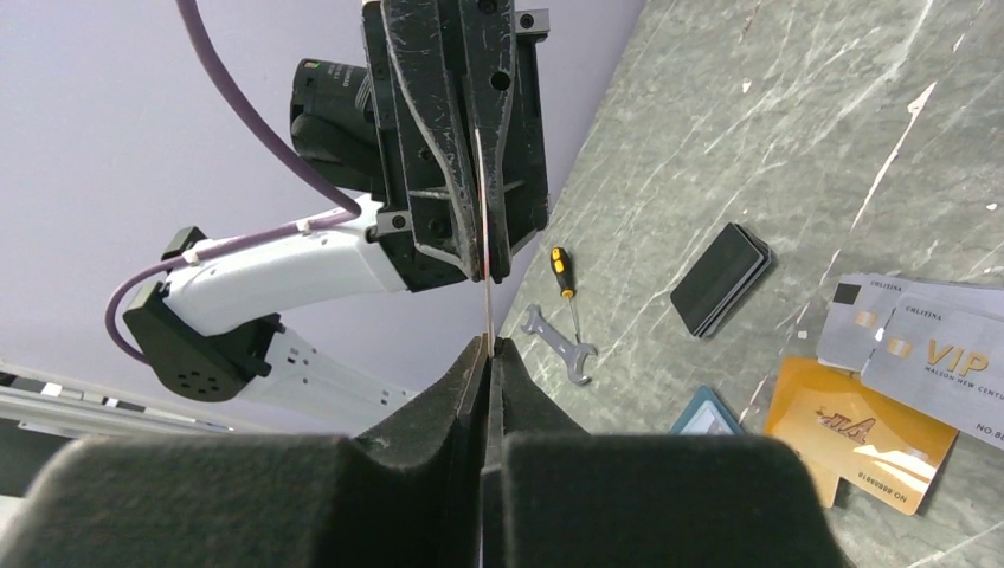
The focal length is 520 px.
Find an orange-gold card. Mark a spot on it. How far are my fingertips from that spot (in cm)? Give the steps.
Where the fingertips would meet: at (491, 346), depth ≈ 14.9 cm
Orange-gold card: at (862, 434), depth ≈ 28.6 cm
Ahead = object depth - fingertip depth = 28.6 - 14.9 = 13.7 cm
Right of the fingertips ≈ 20.4 cm
Down from the fingertips ≈ 6.8 cm
Distance = √(ahead² + right² + down²) = √(13.7² + 20.4² + 6.8²) = 25.5 cm
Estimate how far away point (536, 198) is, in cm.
22.8
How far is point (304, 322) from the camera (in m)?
0.82
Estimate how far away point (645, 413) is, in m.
0.47
